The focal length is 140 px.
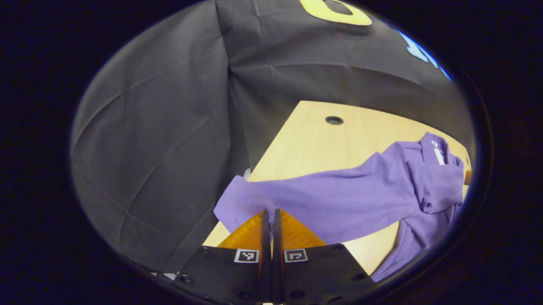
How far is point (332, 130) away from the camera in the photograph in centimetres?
37.2

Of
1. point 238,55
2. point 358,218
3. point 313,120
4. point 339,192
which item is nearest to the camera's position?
point 358,218

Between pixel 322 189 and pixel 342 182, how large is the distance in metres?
0.043

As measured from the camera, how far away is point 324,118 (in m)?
0.427

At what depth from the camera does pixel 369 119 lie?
390 mm

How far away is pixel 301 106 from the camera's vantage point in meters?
0.521

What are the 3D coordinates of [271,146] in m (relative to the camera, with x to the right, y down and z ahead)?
(-0.001, -0.027, 0.352)

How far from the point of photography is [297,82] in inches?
21.67

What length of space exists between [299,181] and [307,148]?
0.125 m

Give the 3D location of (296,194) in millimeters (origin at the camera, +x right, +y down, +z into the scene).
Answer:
(41, 74, 214)

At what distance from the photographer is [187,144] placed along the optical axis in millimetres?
599

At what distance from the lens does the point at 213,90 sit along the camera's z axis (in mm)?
641

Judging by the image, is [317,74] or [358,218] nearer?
[358,218]

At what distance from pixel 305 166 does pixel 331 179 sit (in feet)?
0.241

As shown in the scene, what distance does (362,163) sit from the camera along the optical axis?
0.261 m

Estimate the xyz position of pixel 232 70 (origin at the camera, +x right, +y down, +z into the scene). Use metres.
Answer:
(-0.242, -0.591, 0.658)

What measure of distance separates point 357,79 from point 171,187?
1.016 metres

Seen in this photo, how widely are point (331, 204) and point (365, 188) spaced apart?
79 mm

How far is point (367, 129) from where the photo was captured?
1.155 feet

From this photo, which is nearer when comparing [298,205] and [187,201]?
[298,205]

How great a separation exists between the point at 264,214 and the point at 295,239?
2.03 inches

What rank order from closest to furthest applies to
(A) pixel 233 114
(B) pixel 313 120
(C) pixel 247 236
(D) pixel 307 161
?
1. (C) pixel 247 236
2. (D) pixel 307 161
3. (B) pixel 313 120
4. (A) pixel 233 114

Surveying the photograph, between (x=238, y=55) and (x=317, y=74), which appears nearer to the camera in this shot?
(x=317, y=74)
